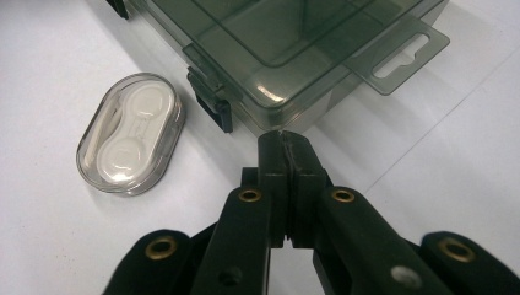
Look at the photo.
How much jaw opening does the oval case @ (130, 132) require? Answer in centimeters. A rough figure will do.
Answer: 4
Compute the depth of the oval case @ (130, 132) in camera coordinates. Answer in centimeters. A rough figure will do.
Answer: 13
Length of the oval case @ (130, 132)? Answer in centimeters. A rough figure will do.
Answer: 6
